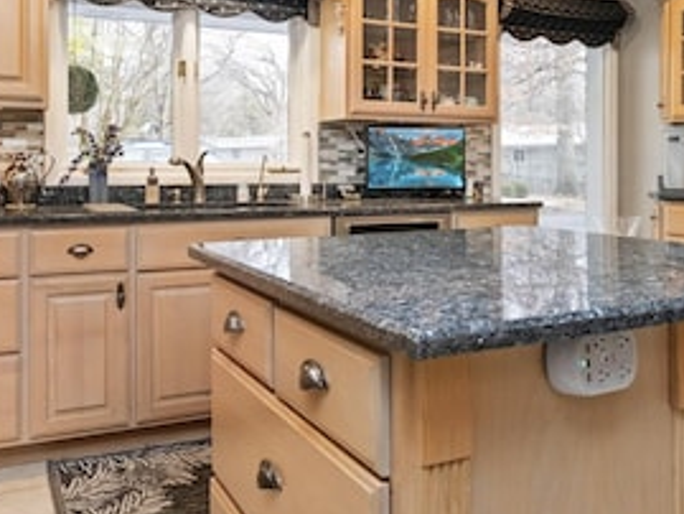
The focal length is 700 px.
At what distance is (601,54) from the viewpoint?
15.8 ft

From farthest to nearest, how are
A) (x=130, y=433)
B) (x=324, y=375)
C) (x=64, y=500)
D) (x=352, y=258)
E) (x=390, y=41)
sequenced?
(x=390, y=41)
(x=130, y=433)
(x=64, y=500)
(x=352, y=258)
(x=324, y=375)

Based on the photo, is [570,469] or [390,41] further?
[390,41]

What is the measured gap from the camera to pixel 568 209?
4908 mm

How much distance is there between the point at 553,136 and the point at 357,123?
176 centimetres

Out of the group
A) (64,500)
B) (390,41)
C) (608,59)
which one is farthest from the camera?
(608,59)

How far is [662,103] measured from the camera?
171 inches

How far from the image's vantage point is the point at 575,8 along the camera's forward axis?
4.47m

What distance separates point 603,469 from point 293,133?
2.76m

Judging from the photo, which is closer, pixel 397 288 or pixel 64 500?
pixel 397 288

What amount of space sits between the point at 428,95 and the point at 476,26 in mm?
514

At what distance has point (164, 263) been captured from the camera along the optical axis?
9.09 ft

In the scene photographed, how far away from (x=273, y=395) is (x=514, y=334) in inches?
21.3

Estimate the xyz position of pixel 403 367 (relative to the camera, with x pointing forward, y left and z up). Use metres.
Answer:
(0.96, -0.08, -0.14)

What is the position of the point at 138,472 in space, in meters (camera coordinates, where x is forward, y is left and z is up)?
(2.63, 0.74, -0.75)

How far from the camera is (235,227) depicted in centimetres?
289

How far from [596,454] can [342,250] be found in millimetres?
633

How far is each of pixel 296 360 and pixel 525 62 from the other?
154 inches

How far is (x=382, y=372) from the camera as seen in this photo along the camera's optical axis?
0.97 m

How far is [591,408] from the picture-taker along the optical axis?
114 cm

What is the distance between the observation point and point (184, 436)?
9.73ft

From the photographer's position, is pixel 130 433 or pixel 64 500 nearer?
pixel 64 500

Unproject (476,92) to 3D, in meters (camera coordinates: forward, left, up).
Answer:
(3.82, -0.73, 0.91)
